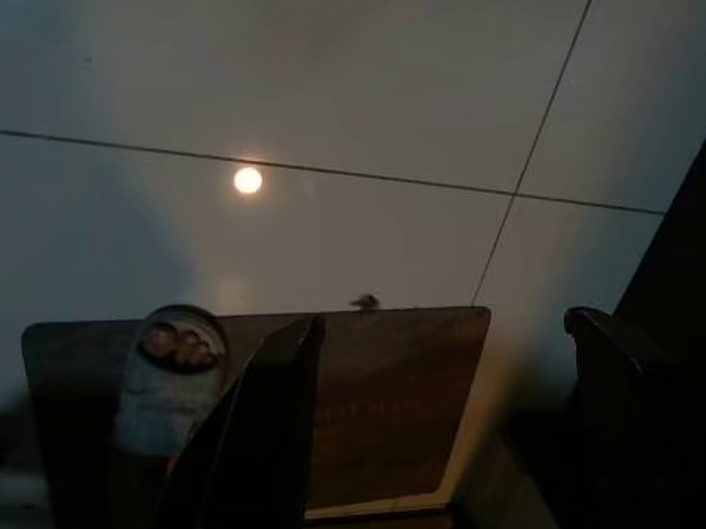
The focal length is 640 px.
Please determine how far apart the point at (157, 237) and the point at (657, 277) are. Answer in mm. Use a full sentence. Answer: The real-world distance between the point at (157, 237) and the point at (657, 277) is approximately 625 mm.
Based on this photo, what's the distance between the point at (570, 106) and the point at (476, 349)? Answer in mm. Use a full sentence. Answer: The distance separating the point at (570, 106) and the point at (476, 349) is roughly 350 mm.
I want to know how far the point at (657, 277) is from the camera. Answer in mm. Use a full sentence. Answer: The camera is separated from the point at (657, 277) by 817 mm.
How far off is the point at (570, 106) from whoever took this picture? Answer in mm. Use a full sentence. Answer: The camera sees the point at (570, 106) at a depth of 692 mm.
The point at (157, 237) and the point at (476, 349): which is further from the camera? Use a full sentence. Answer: Of the point at (157, 237) and the point at (476, 349), the one with the larger depth is the point at (476, 349).
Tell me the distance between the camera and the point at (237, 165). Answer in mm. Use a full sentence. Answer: The point at (237, 165) has a depth from the camera of 646 mm.
